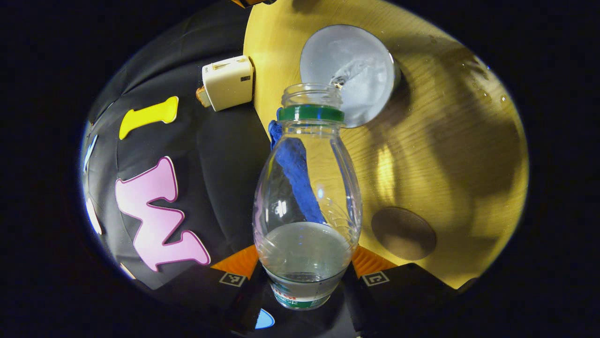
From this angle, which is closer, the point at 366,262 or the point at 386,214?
the point at 366,262

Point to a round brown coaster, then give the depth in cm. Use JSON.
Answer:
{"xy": [403, 233], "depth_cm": 12.5}

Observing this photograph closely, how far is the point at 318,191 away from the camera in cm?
6.4

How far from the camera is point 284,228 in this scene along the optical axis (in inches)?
2.60

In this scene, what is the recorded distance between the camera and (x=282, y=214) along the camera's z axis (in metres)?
0.066

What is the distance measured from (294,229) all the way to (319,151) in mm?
42

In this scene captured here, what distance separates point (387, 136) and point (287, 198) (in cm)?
10.6

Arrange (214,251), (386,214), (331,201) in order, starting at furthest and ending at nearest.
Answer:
(214,251), (386,214), (331,201)

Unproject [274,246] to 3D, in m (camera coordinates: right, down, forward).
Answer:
(-0.013, 0.044, 0.067)

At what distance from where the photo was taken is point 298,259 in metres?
0.064

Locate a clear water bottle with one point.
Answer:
[307, 188]

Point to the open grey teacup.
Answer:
[361, 51]

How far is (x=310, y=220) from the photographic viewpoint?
0.208ft

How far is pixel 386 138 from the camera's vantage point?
4.48 inches

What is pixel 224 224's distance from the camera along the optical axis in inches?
13.50

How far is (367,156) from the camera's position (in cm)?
14.3

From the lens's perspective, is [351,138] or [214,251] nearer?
[351,138]

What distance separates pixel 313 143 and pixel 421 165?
94mm

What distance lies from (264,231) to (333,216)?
1.41 inches

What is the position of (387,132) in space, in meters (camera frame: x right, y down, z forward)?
(0.076, -0.038, 0.110)
